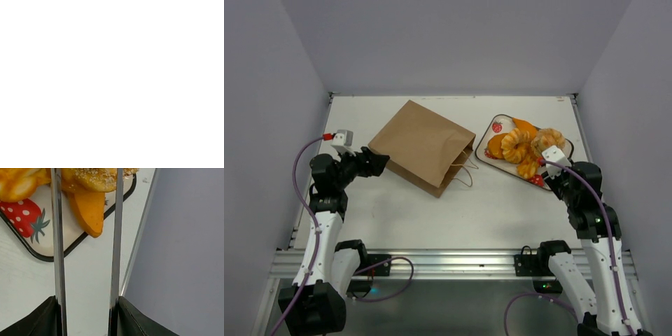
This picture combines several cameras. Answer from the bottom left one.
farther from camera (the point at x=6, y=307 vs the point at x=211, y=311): the point at x=211, y=311
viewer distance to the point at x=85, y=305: 40 centimeters
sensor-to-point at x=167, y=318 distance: 41 centimeters
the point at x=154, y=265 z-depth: 48 centimeters
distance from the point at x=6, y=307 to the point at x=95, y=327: 16 centimeters
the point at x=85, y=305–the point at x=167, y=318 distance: 14 centimeters
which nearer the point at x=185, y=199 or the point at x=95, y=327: the point at x=95, y=327
